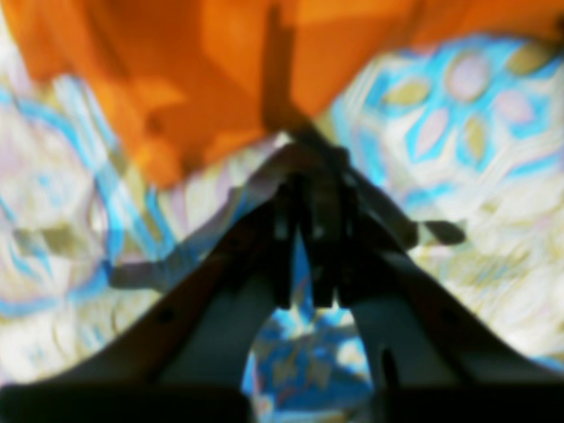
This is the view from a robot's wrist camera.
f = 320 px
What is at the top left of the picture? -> Orange cloth
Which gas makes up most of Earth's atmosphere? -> Nitrogen
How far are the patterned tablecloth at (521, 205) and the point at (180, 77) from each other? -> 139 mm
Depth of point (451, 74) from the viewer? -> 105 mm
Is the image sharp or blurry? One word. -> Blurry
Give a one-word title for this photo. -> Gripper
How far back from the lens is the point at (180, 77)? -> 111 mm
